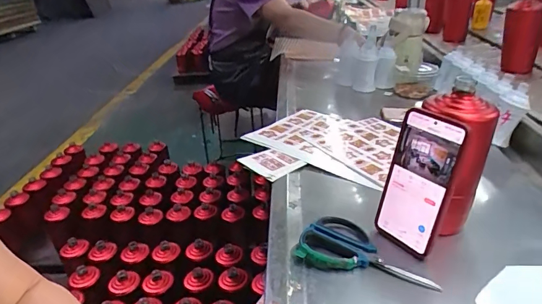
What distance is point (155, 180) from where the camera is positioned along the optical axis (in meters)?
1.462

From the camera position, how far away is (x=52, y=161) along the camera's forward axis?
66.28 inches

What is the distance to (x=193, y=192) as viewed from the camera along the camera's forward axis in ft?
4.642

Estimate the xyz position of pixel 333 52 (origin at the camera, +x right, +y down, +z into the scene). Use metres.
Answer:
(0.195, -0.314, 1.261)

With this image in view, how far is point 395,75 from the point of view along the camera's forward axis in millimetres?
1038

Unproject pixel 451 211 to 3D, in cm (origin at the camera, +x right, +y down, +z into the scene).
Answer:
(22.2, 7.4, 49.6)

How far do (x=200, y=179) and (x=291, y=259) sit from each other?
105.6 centimetres

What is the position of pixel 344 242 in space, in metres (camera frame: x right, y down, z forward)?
(0.091, 0.113, 0.499)

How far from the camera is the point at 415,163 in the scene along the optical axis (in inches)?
18.98

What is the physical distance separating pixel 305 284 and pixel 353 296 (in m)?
0.054

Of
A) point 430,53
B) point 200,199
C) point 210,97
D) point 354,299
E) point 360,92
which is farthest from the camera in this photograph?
point 210,97

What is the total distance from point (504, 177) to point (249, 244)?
739 mm

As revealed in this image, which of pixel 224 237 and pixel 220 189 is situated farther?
pixel 220 189

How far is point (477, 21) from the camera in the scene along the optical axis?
1690 mm

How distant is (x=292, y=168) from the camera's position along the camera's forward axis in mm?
665

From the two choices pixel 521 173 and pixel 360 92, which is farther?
pixel 360 92

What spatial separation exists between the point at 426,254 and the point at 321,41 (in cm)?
96.3

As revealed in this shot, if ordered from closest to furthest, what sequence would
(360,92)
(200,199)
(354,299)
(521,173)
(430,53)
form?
1. (354,299)
2. (521,173)
3. (360,92)
4. (430,53)
5. (200,199)

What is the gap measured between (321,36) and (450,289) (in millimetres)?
1001

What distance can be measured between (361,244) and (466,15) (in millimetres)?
1451

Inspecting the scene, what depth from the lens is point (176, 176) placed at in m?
1.518

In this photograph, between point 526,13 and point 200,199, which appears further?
point 200,199

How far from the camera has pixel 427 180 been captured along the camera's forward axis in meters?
0.469
